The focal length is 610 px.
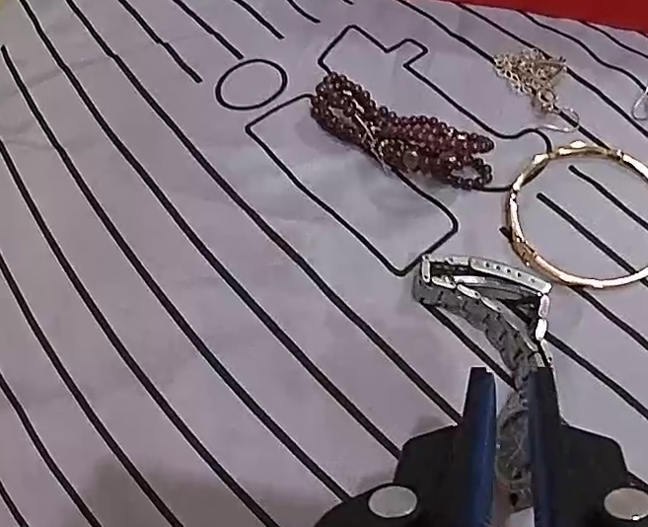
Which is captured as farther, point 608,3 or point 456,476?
point 608,3

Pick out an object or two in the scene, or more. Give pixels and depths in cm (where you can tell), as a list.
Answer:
- gold bangle [595,218]
- garnet bead strand [402,134]
- silver watch [501,312]: 16.7 cm

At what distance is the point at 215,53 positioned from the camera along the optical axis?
0.222 m

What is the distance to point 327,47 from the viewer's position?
8.83 inches

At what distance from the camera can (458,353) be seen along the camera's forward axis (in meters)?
0.163

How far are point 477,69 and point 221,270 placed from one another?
122 mm

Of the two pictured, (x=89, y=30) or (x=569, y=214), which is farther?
(x=89, y=30)

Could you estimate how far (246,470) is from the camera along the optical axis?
0.494ft

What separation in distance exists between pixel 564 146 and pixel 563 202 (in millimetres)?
23

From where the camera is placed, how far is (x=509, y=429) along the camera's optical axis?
150mm

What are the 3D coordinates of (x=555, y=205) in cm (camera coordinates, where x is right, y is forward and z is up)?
(7.4, 18.5, 1.9)

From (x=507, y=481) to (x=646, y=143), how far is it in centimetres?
13.5

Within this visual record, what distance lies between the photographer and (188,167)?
196 millimetres

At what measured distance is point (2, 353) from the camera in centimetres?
16.6

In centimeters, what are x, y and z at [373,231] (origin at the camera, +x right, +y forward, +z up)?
(1.5, 18.3, 1.0)

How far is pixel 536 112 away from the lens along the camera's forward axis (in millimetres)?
205

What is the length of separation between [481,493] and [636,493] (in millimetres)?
23

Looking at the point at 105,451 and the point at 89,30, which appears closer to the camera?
the point at 105,451
